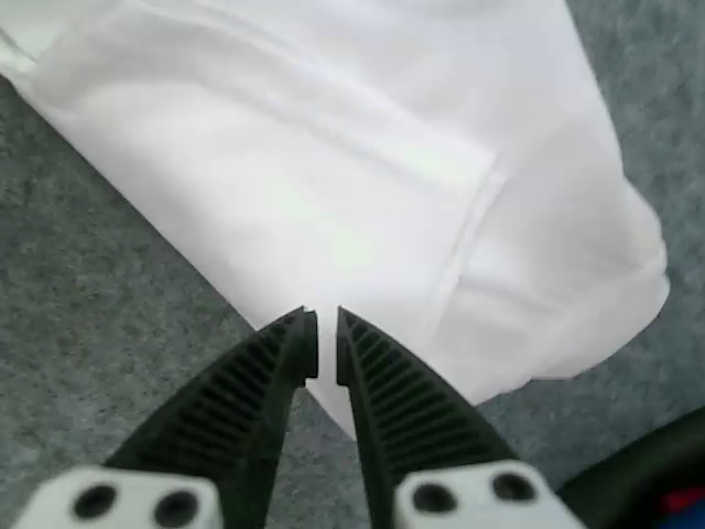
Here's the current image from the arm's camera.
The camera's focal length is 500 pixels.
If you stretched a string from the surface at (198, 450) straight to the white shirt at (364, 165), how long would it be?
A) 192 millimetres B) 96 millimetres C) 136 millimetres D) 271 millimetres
B
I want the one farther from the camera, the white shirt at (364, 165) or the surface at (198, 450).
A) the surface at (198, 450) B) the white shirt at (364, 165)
B
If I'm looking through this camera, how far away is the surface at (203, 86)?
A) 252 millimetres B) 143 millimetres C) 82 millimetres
B
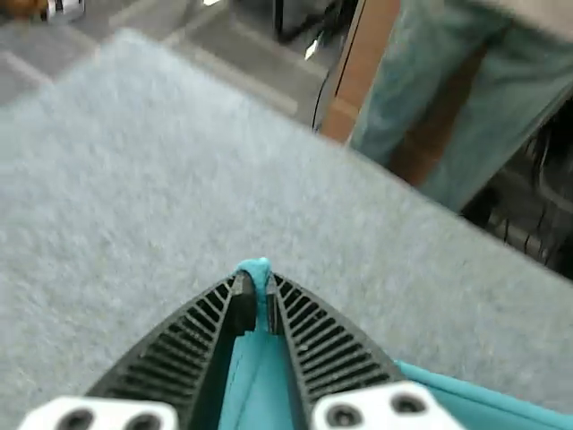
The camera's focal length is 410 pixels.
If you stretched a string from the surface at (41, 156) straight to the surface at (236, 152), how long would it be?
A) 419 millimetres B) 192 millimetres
B
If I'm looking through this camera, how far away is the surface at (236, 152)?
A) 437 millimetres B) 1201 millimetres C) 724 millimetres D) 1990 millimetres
A
